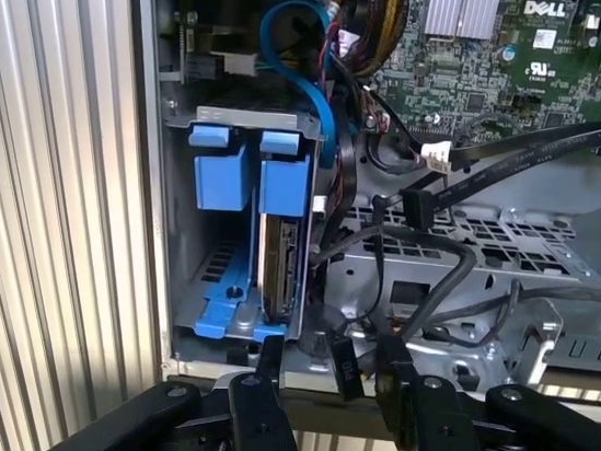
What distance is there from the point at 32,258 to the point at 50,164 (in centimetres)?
10.4

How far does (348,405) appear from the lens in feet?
0.764

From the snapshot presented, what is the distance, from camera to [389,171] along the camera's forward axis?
323mm

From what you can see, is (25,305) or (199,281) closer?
(199,281)

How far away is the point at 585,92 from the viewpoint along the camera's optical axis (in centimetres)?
29.8

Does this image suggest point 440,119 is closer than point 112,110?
Yes

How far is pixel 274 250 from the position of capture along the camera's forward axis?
0.717ft

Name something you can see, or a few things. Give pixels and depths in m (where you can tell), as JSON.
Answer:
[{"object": "blue cable", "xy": [305, 83]}, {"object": "black wire", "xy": [343, 371]}, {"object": "disk", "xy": [282, 268], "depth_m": 0.223}]

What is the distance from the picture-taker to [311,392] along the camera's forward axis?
23.2 cm

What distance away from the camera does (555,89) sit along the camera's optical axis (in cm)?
29.8

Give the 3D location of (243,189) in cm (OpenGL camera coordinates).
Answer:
(-2.7, 1.7, -20.5)

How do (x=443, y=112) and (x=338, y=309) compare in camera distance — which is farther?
(x=443, y=112)

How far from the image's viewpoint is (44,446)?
52.0 centimetres

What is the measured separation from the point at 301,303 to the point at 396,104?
16.5cm

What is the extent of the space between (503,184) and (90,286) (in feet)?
1.259

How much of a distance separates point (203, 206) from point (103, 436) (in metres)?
0.128

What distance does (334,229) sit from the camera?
0.865 feet

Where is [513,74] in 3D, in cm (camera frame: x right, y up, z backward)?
(14.7, 10.4, -29.6)
